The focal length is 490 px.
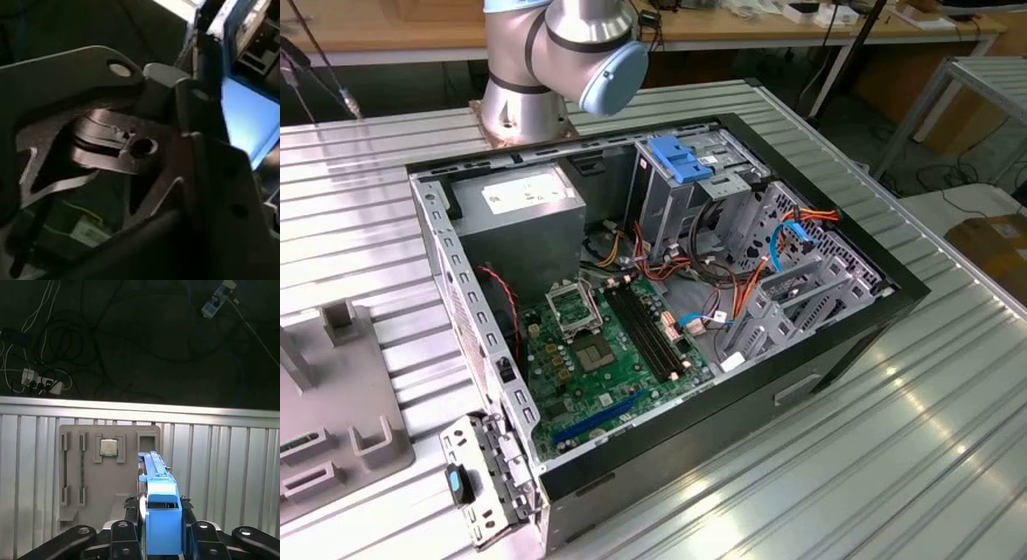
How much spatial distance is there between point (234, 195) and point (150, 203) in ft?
0.080

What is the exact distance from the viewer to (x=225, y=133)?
0.344ft

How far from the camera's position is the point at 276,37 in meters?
0.126

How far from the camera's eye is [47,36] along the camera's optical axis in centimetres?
138.6

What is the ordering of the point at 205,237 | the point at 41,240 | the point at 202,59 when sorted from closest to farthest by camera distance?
the point at 205,237 → the point at 202,59 → the point at 41,240

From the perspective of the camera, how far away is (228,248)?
0.074m

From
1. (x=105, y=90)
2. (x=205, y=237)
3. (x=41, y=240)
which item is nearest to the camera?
(x=205, y=237)

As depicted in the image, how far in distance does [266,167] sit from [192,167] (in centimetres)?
5.2

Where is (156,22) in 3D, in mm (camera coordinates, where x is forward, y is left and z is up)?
(1322, -47, 320)

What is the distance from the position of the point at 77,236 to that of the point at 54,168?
1682mm

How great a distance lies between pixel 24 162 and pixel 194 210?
33mm

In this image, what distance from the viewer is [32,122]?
3.47 inches

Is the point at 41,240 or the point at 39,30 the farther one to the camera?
the point at 41,240

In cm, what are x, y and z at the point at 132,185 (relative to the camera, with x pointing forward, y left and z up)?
(11.1, 0.1, -1.0)

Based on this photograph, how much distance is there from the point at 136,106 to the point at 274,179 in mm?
46

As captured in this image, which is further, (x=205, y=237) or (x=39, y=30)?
(x=39, y=30)

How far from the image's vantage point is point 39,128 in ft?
0.299

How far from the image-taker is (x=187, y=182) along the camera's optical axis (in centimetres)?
8.9

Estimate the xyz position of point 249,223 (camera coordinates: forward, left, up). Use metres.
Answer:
(0.080, -0.018, -0.014)

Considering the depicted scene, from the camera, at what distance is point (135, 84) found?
0.356 feet

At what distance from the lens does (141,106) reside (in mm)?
110
